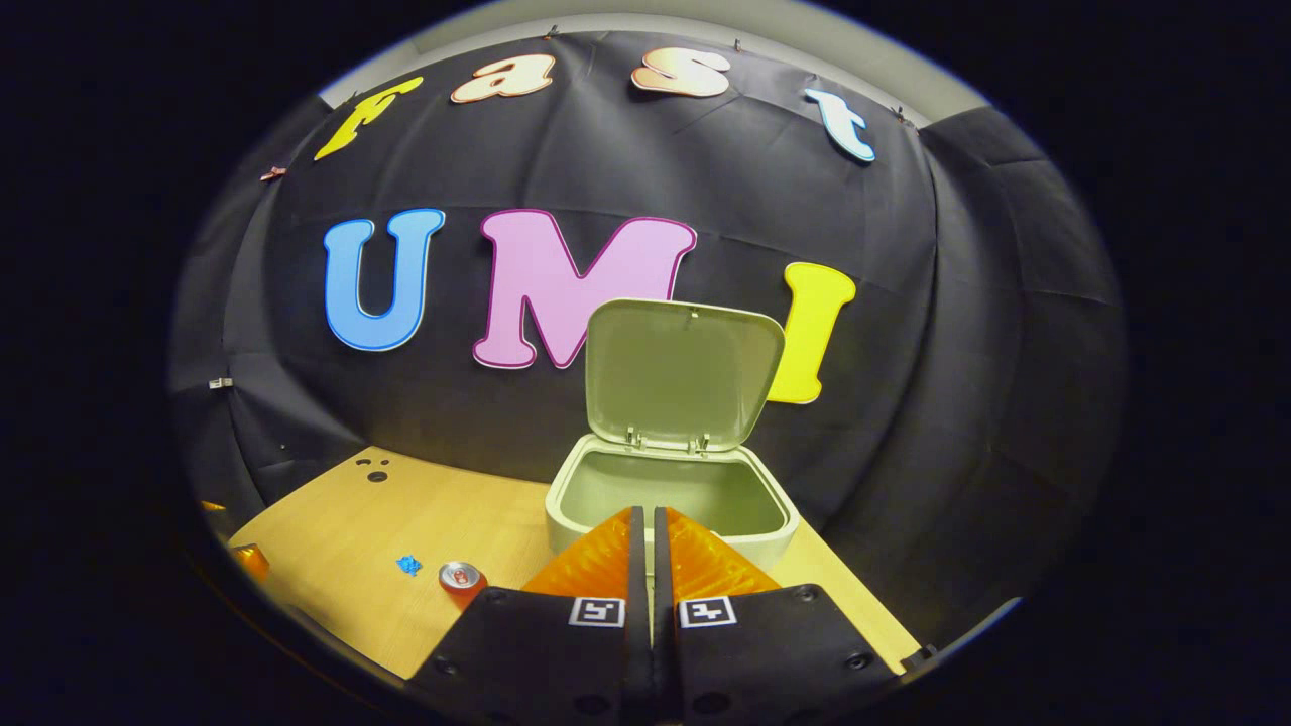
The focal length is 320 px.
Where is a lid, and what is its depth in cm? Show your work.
Position in the image: (683, 356)
Edges: (586, 366), (771, 384)
Span in the image = √((771 - 586)² + (384 - 366)²) = 186 px
Physical span ≈ 18.6 cm
Depth = focal length × physical span / span in the image = 320 × 18.6 / 186 = 32.0 cm
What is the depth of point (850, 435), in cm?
61.5
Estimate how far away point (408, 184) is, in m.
0.362
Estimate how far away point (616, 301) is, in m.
0.280
